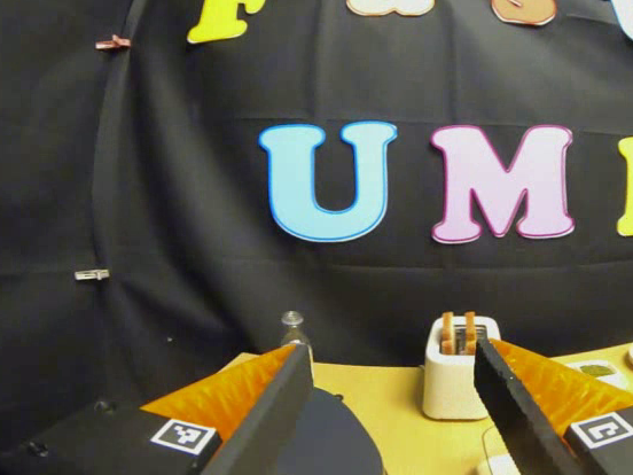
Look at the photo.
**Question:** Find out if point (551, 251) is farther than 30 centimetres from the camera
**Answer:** Yep.

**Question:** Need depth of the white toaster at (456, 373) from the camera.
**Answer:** It's 49.6 centimetres away.

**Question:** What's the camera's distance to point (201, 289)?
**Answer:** The depth is 90.5 centimetres.

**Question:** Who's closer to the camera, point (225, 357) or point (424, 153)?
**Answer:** I'd say point (424, 153).

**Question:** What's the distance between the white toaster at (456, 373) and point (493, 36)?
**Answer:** Somewhere around 85.6 centimetres.

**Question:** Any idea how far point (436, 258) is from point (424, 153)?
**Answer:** It comes to 26.9 centimetres.

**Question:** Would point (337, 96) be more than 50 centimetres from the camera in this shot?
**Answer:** Yep.

